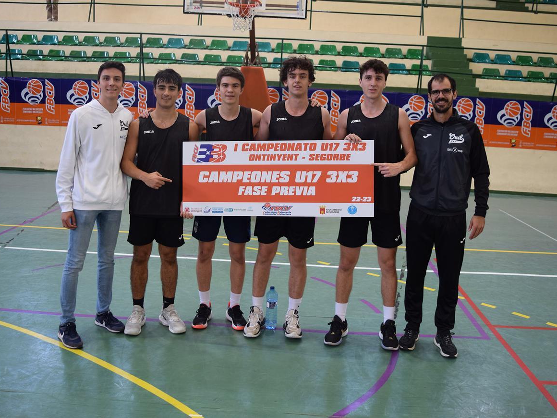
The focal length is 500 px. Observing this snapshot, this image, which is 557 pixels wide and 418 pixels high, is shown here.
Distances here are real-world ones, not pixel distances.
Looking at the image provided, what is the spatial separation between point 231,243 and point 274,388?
144cm

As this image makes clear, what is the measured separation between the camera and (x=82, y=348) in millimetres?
4123

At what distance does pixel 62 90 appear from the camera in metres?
14.0

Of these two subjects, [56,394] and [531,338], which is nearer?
[56,394]

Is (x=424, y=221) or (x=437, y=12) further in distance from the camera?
(x=437, y=12)

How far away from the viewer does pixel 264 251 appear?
449 cm

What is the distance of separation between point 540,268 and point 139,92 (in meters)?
10.9

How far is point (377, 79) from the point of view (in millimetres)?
4109

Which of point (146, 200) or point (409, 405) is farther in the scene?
point (146, 200)

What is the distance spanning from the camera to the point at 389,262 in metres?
4.31

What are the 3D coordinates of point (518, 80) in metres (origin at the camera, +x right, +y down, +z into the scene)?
(7.48, -3.99, 15.46)

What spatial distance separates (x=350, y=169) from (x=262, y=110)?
4.54 m

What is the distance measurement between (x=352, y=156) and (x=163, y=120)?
168 centimetres

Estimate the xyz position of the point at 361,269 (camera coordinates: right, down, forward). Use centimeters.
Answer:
(110, 80, 658)

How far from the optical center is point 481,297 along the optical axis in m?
5.65

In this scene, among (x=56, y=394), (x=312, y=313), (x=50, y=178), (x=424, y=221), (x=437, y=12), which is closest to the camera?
(x=56, y=394)

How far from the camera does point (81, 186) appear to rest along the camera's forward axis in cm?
410

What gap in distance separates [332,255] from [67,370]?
13.6ft

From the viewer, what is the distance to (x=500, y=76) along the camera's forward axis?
1515 cm

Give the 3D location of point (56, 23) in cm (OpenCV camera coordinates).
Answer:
(-762, -635, 1711)

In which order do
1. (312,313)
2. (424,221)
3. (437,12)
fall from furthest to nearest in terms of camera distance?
(437,12)
(312,313)
(424,221)

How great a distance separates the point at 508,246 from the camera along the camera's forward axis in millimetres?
8072

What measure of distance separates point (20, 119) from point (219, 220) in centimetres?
1225
